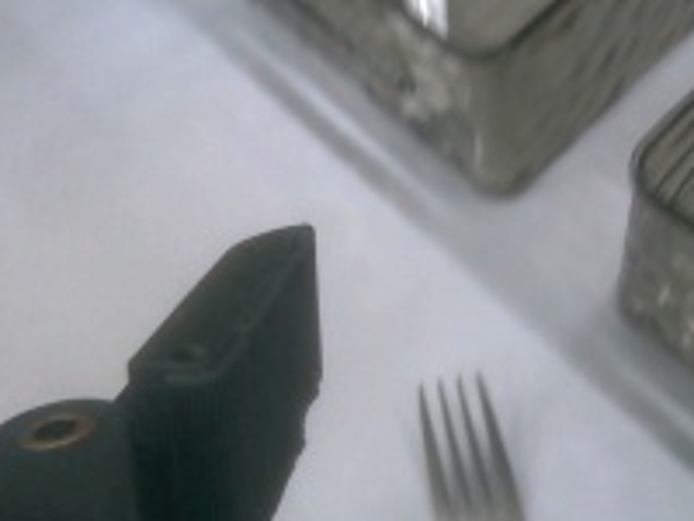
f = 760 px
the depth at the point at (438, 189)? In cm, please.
25.3
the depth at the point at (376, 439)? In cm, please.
22.5
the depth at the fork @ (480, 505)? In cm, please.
21.0
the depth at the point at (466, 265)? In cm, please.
24.0
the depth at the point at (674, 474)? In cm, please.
20.0
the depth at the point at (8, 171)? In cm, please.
29.9
